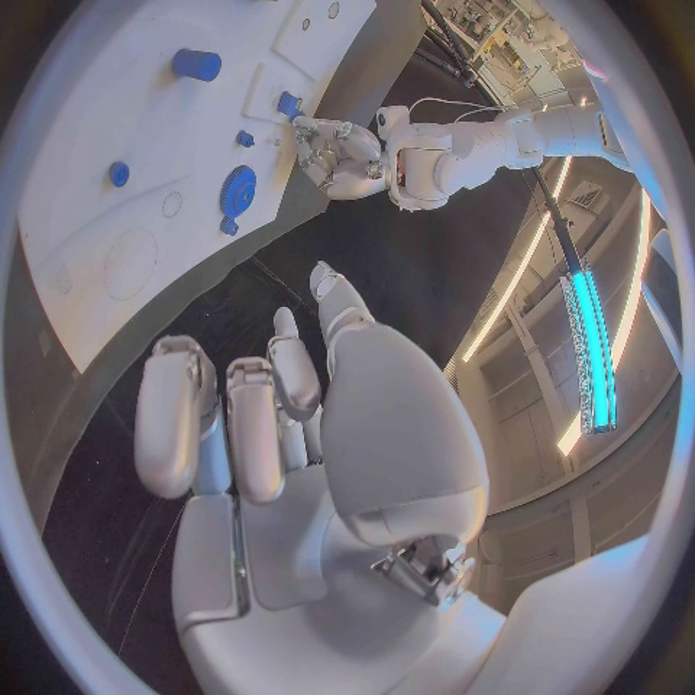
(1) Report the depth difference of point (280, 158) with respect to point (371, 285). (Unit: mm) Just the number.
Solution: -788
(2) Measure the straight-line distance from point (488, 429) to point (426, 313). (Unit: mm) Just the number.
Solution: 1942
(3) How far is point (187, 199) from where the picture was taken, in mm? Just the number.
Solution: 145
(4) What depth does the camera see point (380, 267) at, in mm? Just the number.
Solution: 1004
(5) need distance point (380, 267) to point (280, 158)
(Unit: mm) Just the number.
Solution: 815
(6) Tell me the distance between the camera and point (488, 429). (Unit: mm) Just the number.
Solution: 2017
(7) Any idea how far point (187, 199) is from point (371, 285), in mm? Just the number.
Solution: 967
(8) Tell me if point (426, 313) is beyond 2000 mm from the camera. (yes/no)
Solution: no
